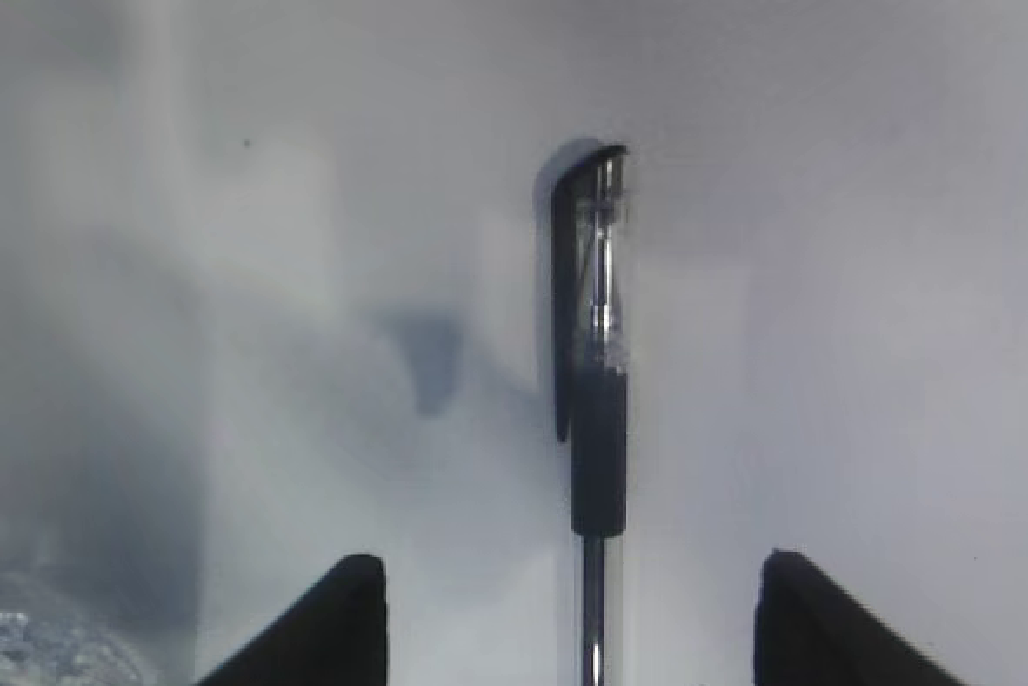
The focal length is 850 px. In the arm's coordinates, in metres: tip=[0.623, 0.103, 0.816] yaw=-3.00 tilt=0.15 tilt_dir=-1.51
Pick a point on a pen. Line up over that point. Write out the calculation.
Pen: at (595, 453)
Where the gripper would land: (567, 517)
Error right in the picture ≈ 0.005 m
Error up in the picture ≈ 0.013 m
Picture right, in the arm's axes = (cos(yaw), sin(yaw)) = (cos(-3.00), sin(-3.00)) = (-0.990, -0.141)
Picture up, in the arm's axes = (-sin(yaw), cos(yaw)) = (0.141, -0.990)
Move = error right × picture right + error up × picture up = 0.005 × (-0.990, -0.141) + 0.013 × (0.141, -0.990) = (-0.003, -0.014) m
Goal = tip + move = (0.623, 0.103) + (-0.003, -0.014) = (0.620, 0.089) m
Length of the move = √((-0.003)² + (-0.014)²) = 0.014 m
Lined up before the move (within 0.02 m)? 0.014 < 0.02, so yes
